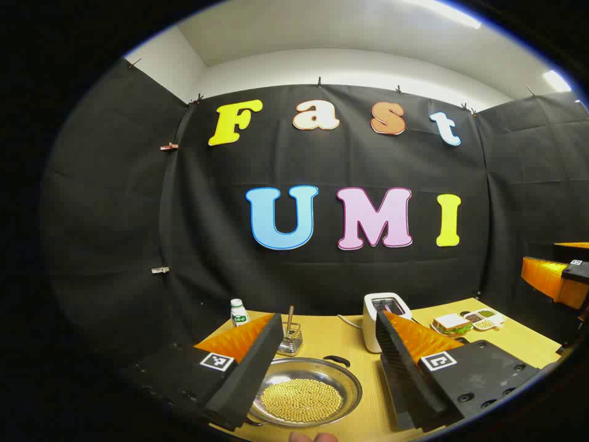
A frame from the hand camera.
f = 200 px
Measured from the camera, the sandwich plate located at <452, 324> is 0.41 m away.
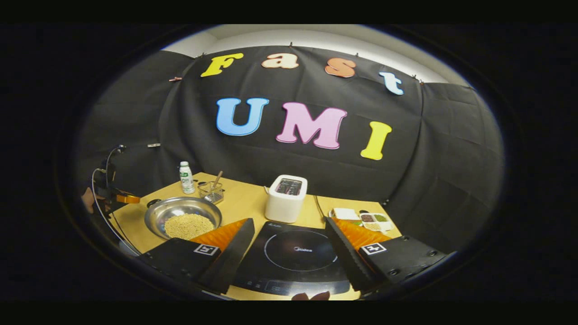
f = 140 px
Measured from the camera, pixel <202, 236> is 0.09 m away.
